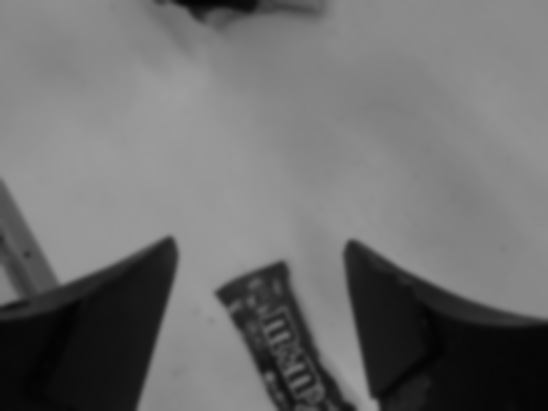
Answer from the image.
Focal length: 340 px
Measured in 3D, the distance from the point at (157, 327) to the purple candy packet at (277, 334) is 143 mm.
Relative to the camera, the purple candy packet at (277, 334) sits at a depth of 251 mm.
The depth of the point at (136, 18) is 337 mm.
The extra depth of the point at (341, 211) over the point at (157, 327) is 148 mm.
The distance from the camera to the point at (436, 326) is 67 mm.
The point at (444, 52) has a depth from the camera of 270 mm.
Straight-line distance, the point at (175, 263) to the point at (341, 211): 161 mm.
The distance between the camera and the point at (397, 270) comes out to 107 mm.
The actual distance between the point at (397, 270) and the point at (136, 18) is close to 362 mm.
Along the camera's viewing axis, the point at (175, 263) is 148 mm out.
